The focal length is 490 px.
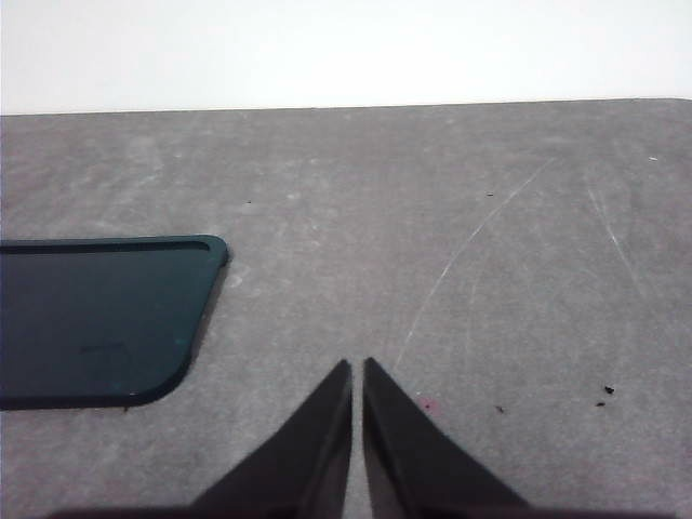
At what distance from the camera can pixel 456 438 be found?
9.37 inches

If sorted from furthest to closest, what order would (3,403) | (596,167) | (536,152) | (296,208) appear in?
(536,152) > (596,167) > (296,208) > (3,403)

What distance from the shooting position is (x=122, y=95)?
66.3 centimetres

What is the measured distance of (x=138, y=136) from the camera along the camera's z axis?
593 millimetres

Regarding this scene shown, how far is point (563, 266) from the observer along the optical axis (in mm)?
356

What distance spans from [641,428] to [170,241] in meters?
0.33

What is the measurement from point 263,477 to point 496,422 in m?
0.20

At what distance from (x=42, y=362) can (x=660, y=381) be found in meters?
0.34

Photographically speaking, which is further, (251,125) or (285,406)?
(251,125)

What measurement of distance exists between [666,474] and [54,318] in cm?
35.0

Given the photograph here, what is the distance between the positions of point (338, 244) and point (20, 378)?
0.727 feet

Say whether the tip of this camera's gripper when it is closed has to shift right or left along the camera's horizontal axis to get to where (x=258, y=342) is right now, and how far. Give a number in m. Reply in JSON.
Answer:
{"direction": "left", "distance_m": 0.059}

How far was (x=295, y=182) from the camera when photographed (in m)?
0.48

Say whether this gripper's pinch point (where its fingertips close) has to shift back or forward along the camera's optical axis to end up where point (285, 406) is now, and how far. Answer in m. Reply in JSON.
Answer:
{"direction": "forward", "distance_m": 0.133}

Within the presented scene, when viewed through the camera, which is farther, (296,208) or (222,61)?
(222,61)

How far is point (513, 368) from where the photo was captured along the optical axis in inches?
10.82

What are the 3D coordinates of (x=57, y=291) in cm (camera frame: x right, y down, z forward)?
(-20.4, 2.3, 33.7)

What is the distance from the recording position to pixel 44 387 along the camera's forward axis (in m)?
0.26

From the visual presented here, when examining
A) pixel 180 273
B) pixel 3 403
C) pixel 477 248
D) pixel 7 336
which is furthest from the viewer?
pixel 477 248

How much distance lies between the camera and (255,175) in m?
0.50

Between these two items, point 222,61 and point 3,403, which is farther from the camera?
point 222,61

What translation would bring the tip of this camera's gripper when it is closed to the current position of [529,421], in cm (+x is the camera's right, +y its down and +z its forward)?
(8.7, 5.2, 12.3)

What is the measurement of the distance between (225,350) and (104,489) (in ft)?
0.30

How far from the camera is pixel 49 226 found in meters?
0.41

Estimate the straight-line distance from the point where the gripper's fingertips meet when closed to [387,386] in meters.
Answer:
0.02

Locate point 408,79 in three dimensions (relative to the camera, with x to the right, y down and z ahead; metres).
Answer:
(0.072, -0.241, 0.660)

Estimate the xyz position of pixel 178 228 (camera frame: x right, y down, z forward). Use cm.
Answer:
(-14.7, -2.5, 41.0)
